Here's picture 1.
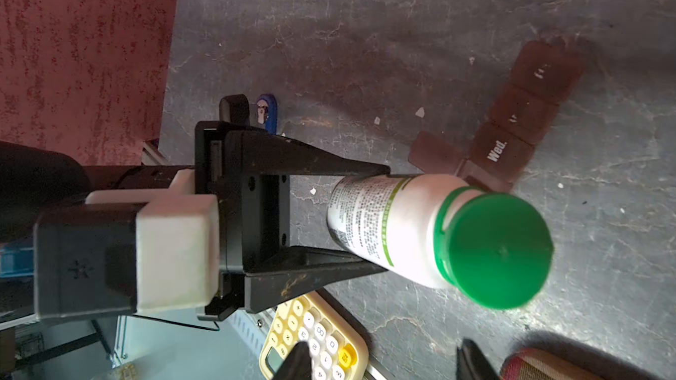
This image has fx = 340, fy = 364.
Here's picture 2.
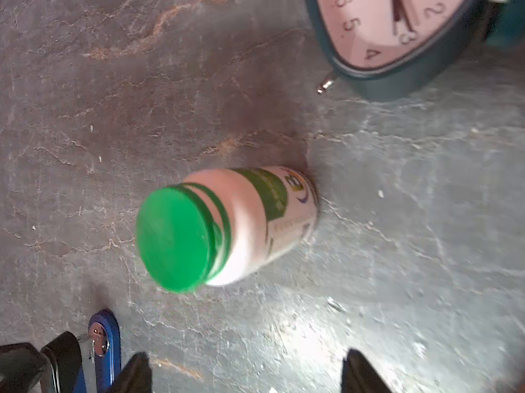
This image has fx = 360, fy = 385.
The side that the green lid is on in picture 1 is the right.
